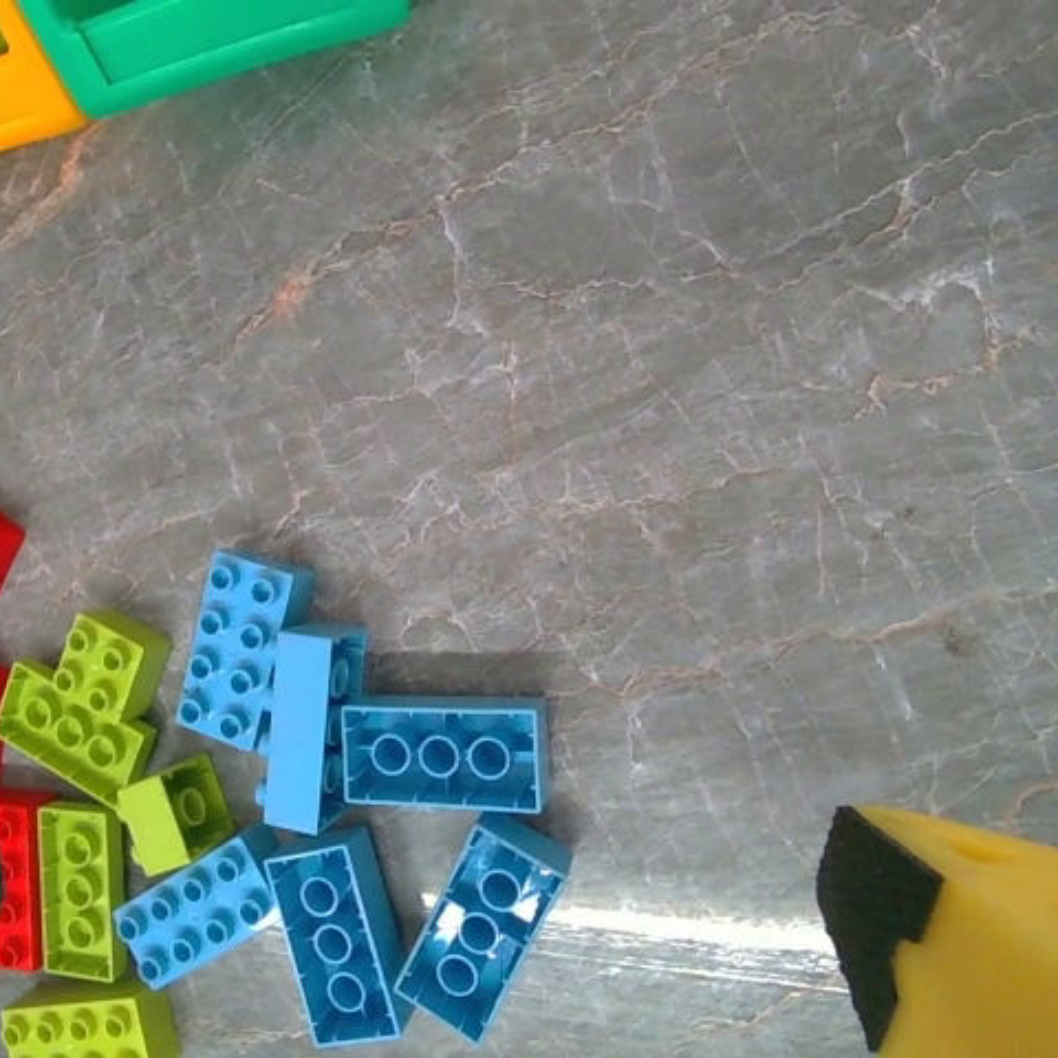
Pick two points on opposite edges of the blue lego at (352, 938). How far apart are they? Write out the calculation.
Actual size ≈ 3.6 cm
Endpoints: (292, 955), (396, 926)
Apparent size = √((396 − 292)² + (955 − 926)²) = 108 px
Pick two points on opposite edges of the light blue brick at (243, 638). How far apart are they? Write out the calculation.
Actual size ≈ 6.2 cm
Endpoints: (214, 736), (266, 563)
Apparent size = √((266 − 214)² + (736 − 563)²) = 181 px
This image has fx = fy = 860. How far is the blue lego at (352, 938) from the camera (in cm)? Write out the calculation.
Depth = focal length × actual size / apparent size = 860 × 3.6 / 108 = 28.7 cm
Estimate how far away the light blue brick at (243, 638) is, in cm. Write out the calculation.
Depth = focal length × actual size / apparent size = 860 × 6.2 / 181 = 29.5 cm
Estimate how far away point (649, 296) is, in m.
0.271
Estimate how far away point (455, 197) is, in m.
0.290
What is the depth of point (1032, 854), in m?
0.077
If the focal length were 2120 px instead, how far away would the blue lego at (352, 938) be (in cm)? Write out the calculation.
Depth = focal length × actual size / apparent size = 2120 × 3.6 / 108 = 70.7 cm
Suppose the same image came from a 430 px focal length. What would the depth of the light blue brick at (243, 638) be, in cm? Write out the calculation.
Depth = focal length × actual size / apparent size = 430 × 6.2 / 181 = 14.7 cm
